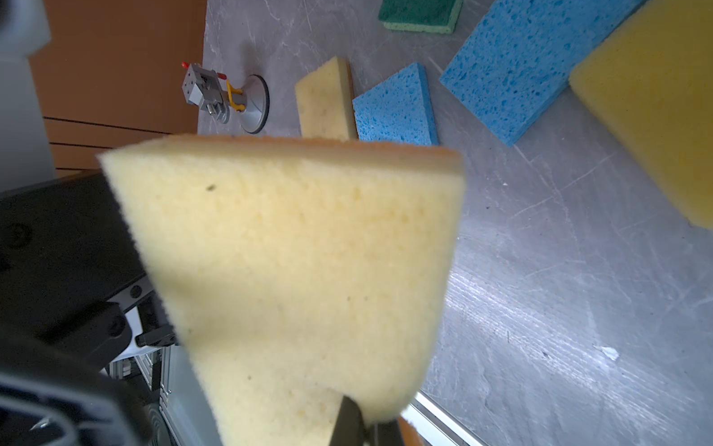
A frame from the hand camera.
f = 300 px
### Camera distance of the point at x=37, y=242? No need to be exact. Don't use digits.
eleven centimetres

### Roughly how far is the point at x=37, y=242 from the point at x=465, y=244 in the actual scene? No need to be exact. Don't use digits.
twenty-five centimetres

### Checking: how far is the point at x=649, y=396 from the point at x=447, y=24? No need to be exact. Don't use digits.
twenty-eight centimetres

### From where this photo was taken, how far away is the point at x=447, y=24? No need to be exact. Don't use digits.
twenty-four centimetres

